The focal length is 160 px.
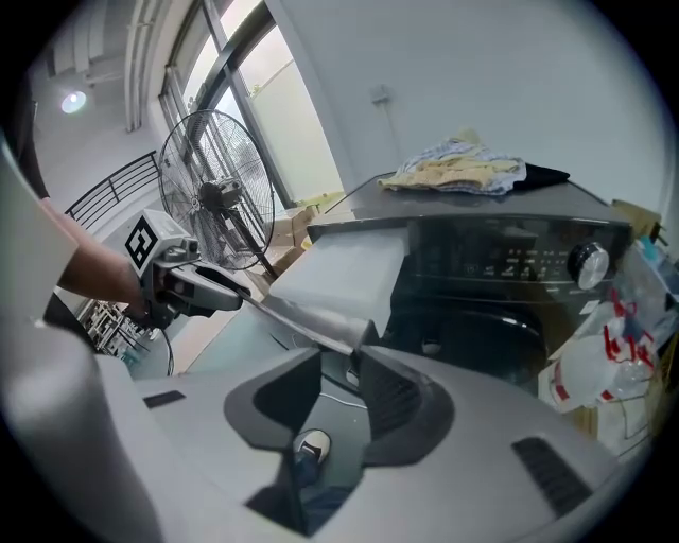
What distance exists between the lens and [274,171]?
154.0cm

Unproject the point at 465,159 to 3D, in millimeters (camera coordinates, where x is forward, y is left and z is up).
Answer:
(235, -252, 223)

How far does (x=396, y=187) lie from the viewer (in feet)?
1.027

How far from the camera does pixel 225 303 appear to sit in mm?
179

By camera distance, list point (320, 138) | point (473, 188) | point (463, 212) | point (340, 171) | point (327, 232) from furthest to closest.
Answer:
point (320, 138)
point (340, 171)
point (327, 232)
point (473, 188)
point (463, 212)

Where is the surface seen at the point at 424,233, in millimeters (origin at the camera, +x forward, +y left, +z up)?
(196, -113, 48)

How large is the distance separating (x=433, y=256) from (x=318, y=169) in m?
1.477

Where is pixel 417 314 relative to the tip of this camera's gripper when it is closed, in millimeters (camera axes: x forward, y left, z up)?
(150, -141, -24)

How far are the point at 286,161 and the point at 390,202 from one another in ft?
5.408

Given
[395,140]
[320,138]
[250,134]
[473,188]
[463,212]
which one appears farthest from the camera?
[250,134]

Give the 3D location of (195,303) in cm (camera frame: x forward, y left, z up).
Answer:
(16.5, 18.8, -4.4)

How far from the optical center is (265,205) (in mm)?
1990

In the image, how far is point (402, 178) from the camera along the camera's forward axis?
0.936 ft

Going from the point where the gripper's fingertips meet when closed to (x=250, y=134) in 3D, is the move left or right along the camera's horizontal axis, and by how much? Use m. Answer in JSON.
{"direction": "left", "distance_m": 0.932}

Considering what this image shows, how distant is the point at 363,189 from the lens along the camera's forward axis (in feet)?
1.481

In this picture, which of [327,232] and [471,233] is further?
[327,232]

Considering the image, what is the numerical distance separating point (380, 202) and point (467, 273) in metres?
0.196

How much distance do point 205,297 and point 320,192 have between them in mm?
1555

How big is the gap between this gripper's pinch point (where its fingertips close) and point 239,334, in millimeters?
1759

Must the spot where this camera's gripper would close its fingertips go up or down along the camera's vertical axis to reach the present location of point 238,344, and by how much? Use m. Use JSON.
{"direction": "down", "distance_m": 0.661}

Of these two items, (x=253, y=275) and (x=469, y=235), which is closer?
(x=469, y=235)

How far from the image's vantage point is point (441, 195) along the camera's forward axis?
22.1 centimetres

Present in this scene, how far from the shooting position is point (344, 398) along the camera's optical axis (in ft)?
2.341

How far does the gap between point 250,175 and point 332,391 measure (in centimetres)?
238.7

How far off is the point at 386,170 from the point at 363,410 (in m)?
1.278

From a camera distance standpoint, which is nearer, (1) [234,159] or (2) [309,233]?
(2) [309,233]

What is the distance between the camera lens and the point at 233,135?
1.402 meters
